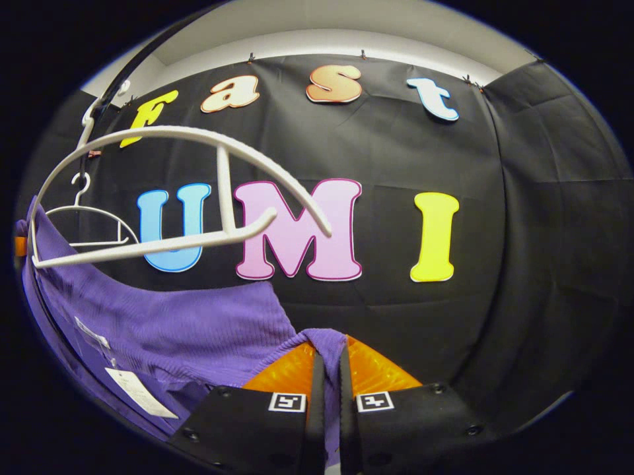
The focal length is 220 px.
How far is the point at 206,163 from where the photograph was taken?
53.9cm

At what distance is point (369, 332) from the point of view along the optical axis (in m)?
0.539

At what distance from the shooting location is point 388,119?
536 millimetres

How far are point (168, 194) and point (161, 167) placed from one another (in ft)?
0.426

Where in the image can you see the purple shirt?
(182, 330)

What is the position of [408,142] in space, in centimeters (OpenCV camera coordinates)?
(27.0, -33.0, 53.4)

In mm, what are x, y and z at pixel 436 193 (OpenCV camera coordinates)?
(346, -148, 532)

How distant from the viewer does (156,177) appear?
535 millimetres

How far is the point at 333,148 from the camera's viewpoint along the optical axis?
53.8cm

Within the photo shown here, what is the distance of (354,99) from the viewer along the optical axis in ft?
1.767

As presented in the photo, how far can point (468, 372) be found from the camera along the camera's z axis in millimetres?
536

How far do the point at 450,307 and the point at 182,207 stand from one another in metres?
0.899

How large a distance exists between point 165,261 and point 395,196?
725mm

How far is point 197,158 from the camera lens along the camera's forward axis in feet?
1.766

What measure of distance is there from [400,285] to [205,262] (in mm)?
555
